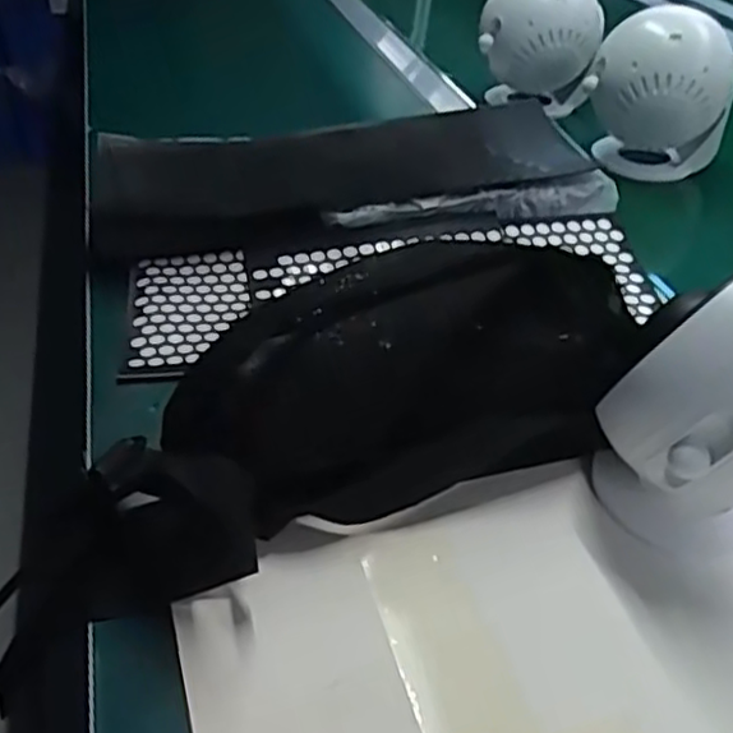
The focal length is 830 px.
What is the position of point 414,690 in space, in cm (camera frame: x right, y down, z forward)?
(1.9, 13.1, 33.1)

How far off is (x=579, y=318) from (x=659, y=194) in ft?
1.169

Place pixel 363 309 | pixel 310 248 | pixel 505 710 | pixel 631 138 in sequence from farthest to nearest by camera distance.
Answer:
pixel 631 138
pixel 310 248
pixel 363 309
pixel 505 710

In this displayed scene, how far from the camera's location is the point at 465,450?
408mm

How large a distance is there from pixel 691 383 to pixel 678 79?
43.1 cm

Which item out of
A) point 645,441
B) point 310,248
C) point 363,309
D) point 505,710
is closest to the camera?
point 505,710

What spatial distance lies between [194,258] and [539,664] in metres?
0.358

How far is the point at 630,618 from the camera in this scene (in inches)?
14.41

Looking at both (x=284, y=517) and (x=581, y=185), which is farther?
(x=581, y=185)

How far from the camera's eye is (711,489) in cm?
35.7

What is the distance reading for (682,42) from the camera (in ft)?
2.217

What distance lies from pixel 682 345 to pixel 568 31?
54.7 cm

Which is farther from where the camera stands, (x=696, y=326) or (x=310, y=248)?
(x=310, y=248)

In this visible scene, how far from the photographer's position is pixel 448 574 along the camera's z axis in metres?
0.379

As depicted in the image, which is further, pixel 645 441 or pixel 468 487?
pixel 468 487

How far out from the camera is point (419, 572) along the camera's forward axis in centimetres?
37.9

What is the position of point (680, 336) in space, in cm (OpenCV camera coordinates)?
(12.7, -1.2, 34.0)

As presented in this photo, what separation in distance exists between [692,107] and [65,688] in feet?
2.071

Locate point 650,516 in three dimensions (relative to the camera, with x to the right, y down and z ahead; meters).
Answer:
(0.140, 0.074, 0.410)

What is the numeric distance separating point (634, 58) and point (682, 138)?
88 millimetres

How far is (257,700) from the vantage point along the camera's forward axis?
1.070ft

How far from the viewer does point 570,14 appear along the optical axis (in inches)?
31.45

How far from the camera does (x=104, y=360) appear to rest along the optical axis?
49.7cm
